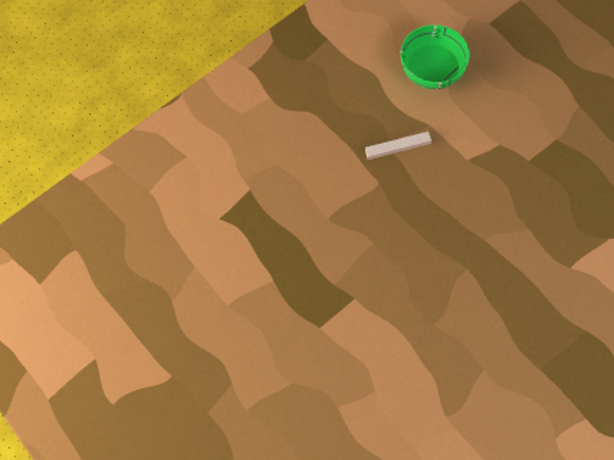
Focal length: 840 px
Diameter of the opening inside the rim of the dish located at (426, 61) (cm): 6.6
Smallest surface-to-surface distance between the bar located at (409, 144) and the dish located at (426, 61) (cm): 4.4
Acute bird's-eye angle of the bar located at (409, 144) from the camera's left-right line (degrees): 14
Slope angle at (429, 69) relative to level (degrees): 0
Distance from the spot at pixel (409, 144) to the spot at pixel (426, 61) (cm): 9.7
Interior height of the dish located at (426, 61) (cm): 2.4
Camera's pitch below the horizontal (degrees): 69
